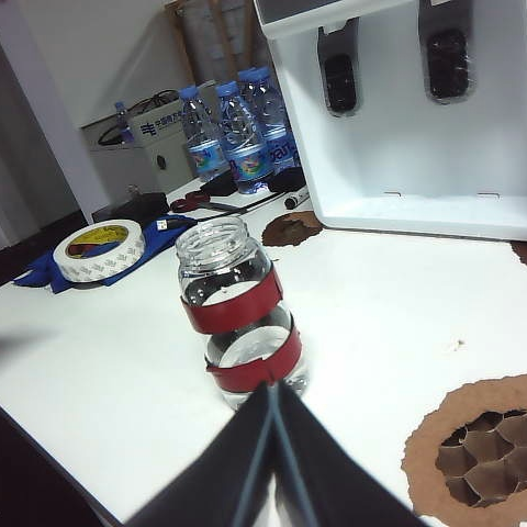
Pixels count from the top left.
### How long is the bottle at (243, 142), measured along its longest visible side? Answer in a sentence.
Along its longest axis, the bottle at (243, 142) measures 6.2 in.

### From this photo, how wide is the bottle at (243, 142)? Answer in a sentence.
Edge to edge, the bottle at (243, 142) spans 2.1 in.

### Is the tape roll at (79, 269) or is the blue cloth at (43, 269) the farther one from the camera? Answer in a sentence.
Between the blue cloth at (43, 269) and the tape roll at (79, 269), the one that lies farther from the camera is the blue cloth.

